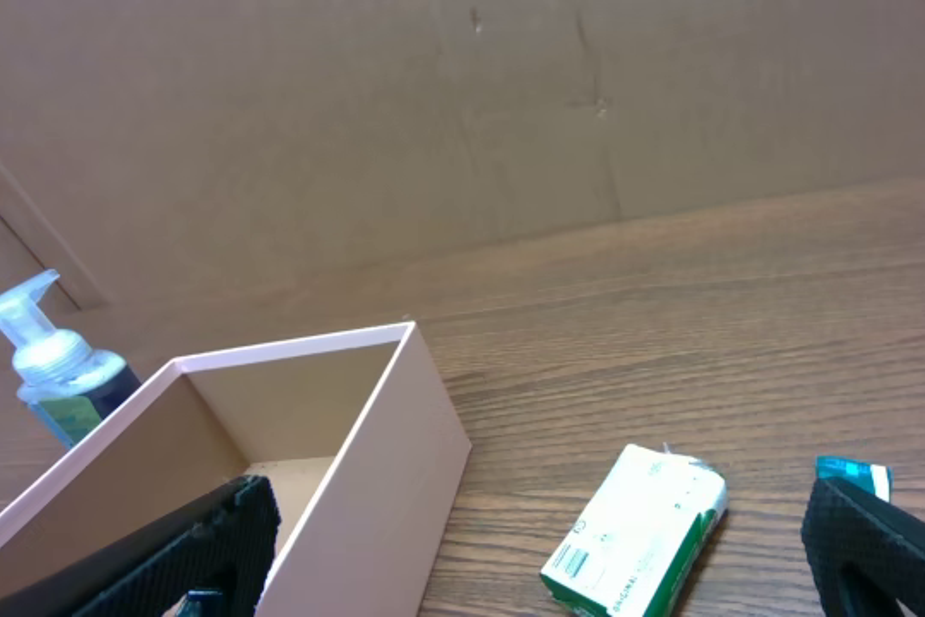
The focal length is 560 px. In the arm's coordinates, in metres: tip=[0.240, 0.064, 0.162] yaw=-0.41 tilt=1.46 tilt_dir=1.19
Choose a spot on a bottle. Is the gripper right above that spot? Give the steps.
Bottle: pixel (79, 377)
Where the gripper would land: below the image
Error right in the image ≈ -0.364 m
Error up in the image ≈ 0.248 m
Image right, in the arm's axes = (cos(yaw), sin(yaw)) = (cos(-0.41), sin(-0.41)) = (0.917, -0.399)
Image up, in the arm's axes = (-sin(yaw), cos(yaw)) = (0.399, 0.917)
Move = error right × image right + error up × image up = -0.364 × (0.917, -0.399) + 0.248 × (0.399, 0.917) = (-0.235, 0.373) m
Target = tip + move = (0.240, 0.064) + (-0.235, 0.373) = (0.005, 0.437) m
Distance to move = √((-0.235)² + 0.373²) = 0.441 m
Lined up (within 0.02 m)? 0.441 ≥ 0.02, so no
